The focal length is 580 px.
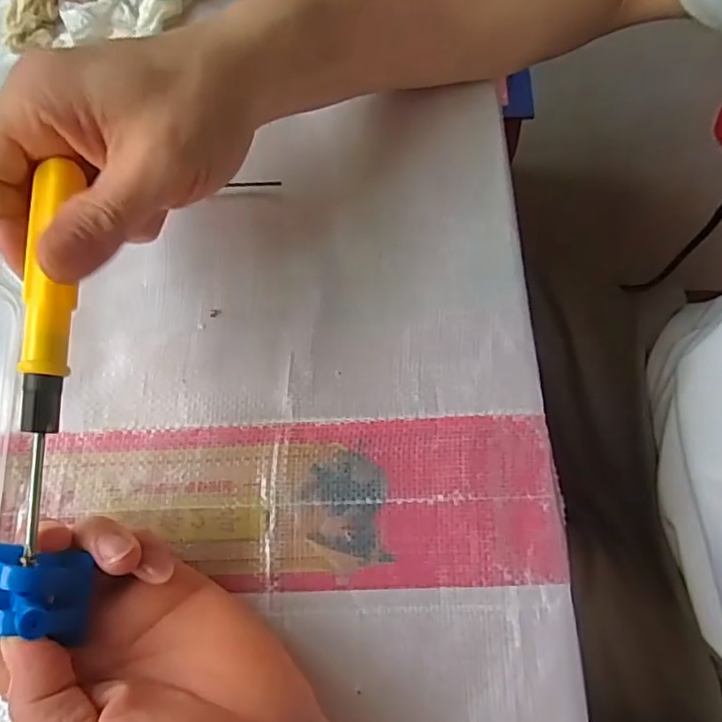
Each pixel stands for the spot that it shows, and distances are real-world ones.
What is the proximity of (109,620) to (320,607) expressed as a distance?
0.088m

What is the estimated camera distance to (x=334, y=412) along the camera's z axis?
0.888 ft

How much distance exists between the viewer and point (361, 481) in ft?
0.858

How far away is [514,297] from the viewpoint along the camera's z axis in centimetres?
29.8

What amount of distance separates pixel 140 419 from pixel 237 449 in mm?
49

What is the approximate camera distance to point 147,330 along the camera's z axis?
0.907 feet

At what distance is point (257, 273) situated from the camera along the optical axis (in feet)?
0.953

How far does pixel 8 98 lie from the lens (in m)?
0.189

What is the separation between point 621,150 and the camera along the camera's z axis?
149.3 centimetres

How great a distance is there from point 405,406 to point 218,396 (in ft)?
0.288

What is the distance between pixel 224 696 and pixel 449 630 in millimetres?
104

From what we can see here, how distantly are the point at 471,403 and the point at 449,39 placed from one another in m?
0.171

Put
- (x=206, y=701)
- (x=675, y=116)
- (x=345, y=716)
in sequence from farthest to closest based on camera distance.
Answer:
1. (x=675, y=116)
2. (x=345, y=716)
3. (x=206, y=701)

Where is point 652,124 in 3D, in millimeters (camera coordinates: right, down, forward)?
(628, -517, 1441)

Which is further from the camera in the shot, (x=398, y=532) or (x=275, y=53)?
(x=398, y=532)

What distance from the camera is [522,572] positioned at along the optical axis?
259 millimetres

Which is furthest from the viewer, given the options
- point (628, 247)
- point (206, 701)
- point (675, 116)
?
point (628, 247)

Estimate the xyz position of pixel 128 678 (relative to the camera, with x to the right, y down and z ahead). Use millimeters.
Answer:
(-84, 115, 193)

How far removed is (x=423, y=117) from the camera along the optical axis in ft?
1.055

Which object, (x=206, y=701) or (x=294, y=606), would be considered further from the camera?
(x=294, y=606)

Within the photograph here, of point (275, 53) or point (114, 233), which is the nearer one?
point (114, 233)

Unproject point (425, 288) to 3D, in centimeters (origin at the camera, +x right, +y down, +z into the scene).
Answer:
(2.9, -3.4, 29.6)

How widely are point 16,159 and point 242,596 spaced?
19.4 cm
